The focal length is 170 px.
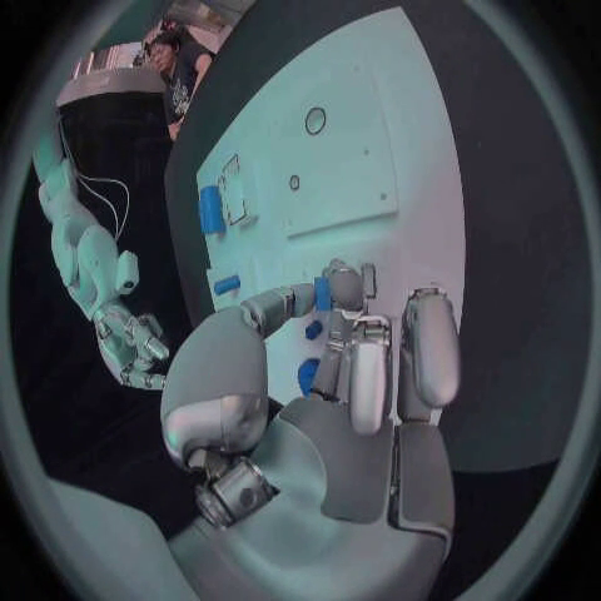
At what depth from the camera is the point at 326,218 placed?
0.486ft

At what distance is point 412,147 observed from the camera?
3.69 inches

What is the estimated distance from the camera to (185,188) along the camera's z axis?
338mm

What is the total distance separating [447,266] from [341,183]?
0.101 meters

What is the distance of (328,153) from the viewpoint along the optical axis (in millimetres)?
129

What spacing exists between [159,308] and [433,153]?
0.853m

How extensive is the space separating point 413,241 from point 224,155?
273mm

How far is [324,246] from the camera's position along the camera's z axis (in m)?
0.159

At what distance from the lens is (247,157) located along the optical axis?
0.185 metres

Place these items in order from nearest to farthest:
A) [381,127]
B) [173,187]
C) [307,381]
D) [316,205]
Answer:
1. [381,127]
2. [316,205]
3. [307,381]
4. [173,187]

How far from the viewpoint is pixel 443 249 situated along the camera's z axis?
10.1cm

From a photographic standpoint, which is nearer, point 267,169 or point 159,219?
point 267,169

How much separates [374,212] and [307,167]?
73 mm

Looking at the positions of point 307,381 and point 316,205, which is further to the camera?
point 307,381

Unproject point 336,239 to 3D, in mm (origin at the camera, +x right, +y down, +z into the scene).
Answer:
(30, -44, 151)

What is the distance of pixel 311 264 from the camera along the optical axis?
174 millimetres

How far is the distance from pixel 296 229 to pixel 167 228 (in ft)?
2.064

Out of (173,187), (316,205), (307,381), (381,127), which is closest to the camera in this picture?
(381,127)

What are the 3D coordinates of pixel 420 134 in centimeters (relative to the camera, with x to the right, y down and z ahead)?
(8.8, -9.9, 8.7)

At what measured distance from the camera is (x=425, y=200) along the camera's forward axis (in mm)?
101

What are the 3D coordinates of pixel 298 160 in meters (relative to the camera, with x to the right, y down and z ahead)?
(-0.004, -0.110, 0.149)

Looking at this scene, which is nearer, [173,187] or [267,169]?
[267,169]

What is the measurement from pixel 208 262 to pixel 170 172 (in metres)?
0.354
